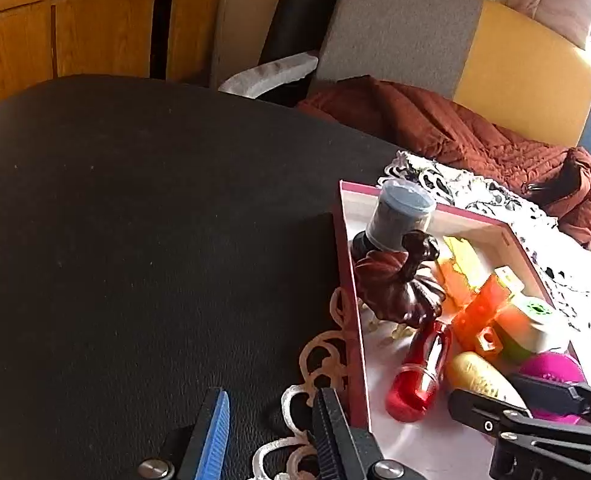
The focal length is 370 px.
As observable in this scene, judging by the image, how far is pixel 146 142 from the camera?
1.300ft

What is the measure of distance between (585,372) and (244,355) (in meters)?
0.313

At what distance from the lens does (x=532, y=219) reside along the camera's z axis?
459 mm

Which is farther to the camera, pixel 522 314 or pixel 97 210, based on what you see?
pixel 97 210

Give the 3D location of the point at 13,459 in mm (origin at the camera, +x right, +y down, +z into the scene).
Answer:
(-148, 108, 126)

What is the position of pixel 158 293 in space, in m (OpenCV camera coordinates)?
(-0.091, 0.034, 0.235)

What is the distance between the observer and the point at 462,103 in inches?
34.99

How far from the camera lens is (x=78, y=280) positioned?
0.229m

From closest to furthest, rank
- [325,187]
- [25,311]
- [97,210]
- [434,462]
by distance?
[434,462] → [25,311] → [97,210] → [325,187]

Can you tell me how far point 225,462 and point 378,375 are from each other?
0.105 metres

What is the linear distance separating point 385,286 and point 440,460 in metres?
0.112

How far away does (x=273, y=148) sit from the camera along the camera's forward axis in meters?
0.430

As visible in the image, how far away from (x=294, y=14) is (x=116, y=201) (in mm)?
977

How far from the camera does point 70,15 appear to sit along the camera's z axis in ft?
2.142

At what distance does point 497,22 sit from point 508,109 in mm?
254

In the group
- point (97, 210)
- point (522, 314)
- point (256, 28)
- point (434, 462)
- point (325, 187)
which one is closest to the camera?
point (434, 462)

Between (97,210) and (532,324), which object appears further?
(97,210)

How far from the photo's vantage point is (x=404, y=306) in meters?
0.219

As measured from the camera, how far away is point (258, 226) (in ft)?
1.013

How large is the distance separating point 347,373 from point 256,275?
9.9cm

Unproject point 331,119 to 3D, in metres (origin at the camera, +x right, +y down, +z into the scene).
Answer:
(0.082, -0.270, 0.797)

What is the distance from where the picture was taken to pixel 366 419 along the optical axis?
0.523ft

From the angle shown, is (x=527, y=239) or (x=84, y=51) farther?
(x=84, y=51)
